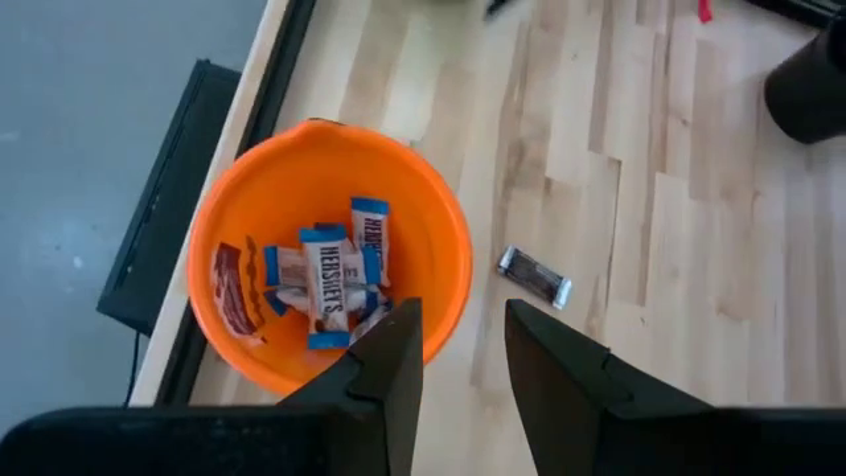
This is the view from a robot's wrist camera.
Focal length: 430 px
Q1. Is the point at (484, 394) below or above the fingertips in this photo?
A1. Below

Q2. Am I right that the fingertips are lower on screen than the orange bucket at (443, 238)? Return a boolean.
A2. True

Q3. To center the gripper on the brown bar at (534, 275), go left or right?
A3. Right

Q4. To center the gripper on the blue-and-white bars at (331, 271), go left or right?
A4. Left

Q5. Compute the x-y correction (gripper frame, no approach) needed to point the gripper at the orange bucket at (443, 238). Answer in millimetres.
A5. Right 1 mm; down 44 mm

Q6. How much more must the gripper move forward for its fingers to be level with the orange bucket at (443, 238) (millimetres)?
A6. 185 mm

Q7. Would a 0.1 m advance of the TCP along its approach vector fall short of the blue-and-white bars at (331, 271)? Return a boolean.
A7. True

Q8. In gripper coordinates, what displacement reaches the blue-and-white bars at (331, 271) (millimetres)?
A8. Left 83 mm; down 77 mm; forward 202 mm

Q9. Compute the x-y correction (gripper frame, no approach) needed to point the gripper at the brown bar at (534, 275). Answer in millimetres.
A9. Right 95 mm; down 119 mm

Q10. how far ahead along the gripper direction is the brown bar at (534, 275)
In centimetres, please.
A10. 28.8 cm

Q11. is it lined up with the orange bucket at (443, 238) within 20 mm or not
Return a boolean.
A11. False

